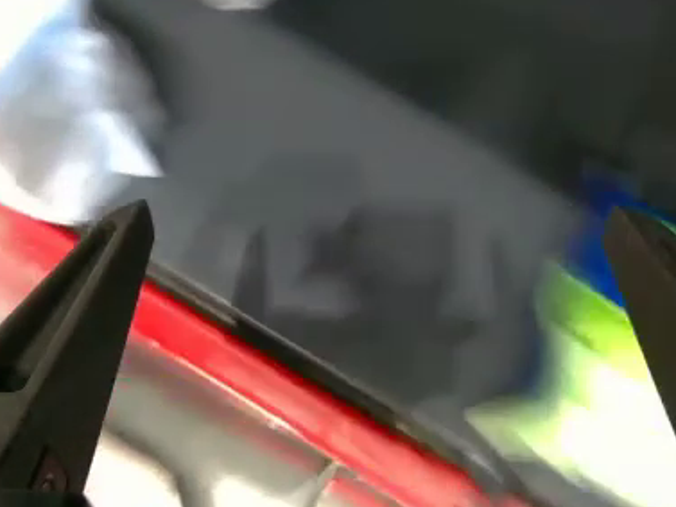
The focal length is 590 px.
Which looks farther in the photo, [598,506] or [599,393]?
[598,506]

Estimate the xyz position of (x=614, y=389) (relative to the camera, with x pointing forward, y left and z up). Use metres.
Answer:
(0.226, -0.104, -0.051)

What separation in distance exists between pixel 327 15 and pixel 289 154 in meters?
0.086

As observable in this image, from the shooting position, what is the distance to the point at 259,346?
26.3 centimetres

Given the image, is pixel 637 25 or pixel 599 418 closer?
pixel 599 418

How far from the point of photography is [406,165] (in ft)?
0.963

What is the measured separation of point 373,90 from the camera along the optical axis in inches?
11.96

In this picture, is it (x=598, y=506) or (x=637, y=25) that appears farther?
(x=637, y=25)

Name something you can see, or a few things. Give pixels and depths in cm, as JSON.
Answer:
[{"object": "wipes pack", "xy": [598, 364], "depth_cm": 23.0}]

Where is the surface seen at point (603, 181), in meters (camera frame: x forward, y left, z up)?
(0.303, -0.135, 0.037)

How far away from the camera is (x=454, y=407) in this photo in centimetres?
26.2

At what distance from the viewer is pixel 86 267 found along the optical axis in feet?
0.340

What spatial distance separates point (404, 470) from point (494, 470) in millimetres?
39

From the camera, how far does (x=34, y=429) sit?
3.01 inches

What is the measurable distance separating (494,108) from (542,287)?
9.7 centimetres

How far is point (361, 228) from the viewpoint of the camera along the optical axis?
0.281 meters

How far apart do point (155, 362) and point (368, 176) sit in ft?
0.439

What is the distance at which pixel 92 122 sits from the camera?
0.225 meters
